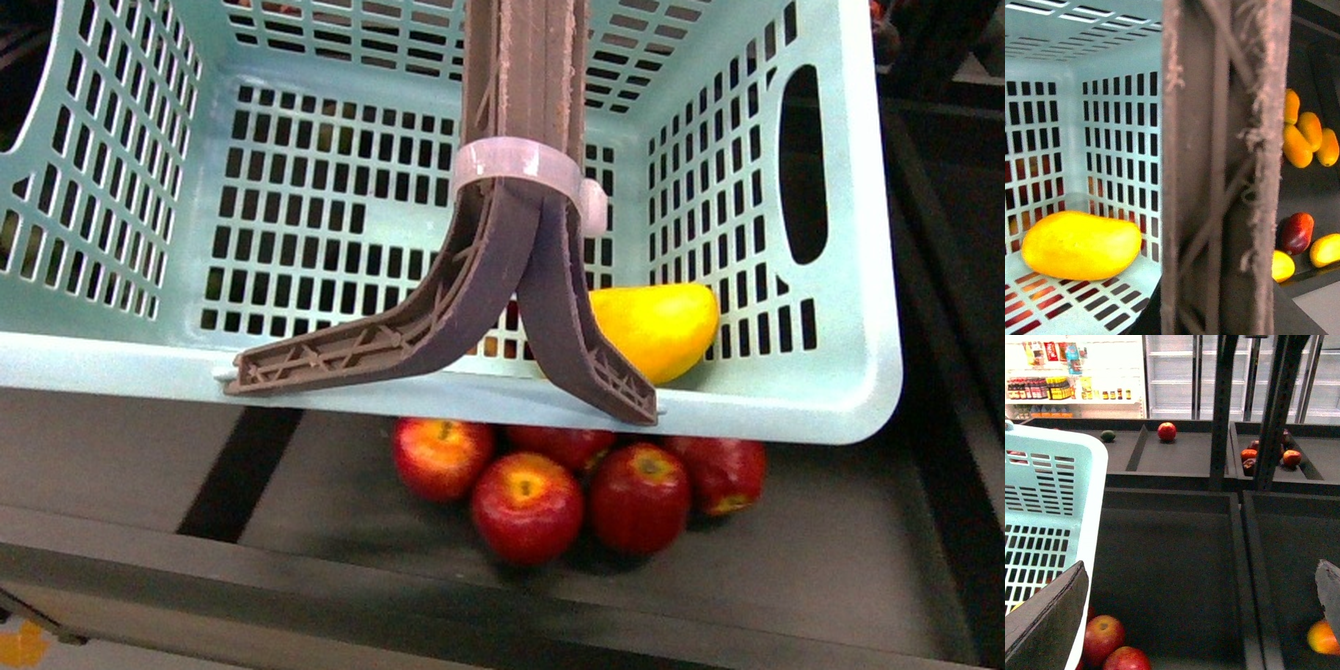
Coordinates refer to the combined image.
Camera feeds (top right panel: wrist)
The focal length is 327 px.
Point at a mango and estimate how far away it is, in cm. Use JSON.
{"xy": [1081, 246], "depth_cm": 29.1}
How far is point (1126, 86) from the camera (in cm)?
29.4
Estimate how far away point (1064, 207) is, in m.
0.344
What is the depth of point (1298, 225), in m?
0.661
